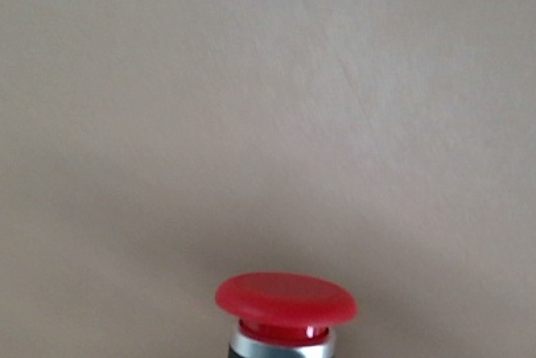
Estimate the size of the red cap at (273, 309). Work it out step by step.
True span ≈ 3.7 cm
Edges: (225, 309), (355, 309)
Span in pixels = 355 − 225 = 130 px
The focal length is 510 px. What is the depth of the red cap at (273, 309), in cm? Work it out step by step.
Depth = focal length × true span / span in pixels = 510 × 3.7 / 130 = 14.5 cm
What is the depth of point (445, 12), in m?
0.231
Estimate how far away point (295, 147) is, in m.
0.242
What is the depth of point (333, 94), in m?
0.238
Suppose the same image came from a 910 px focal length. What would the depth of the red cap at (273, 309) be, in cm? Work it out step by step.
Depth = focal length × true span / span in pixels = 910 × 3.7 / 130 = 25.9 cm
